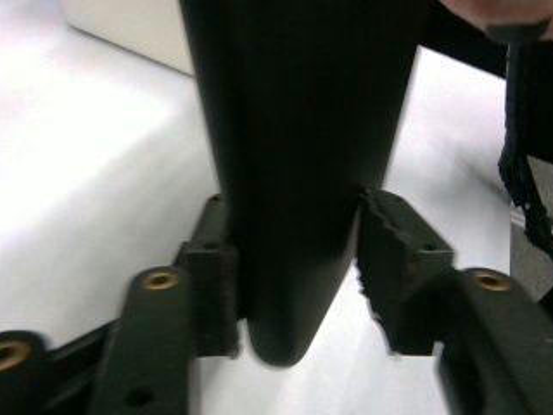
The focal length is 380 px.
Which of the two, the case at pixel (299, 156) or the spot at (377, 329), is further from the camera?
the spot at (377, 329)
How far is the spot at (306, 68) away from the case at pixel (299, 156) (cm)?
1.7 cm
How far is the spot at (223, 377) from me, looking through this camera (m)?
0.173 m
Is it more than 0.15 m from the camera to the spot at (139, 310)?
no
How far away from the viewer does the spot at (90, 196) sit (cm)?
22.2 cm
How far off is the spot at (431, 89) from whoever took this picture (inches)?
15.1 in
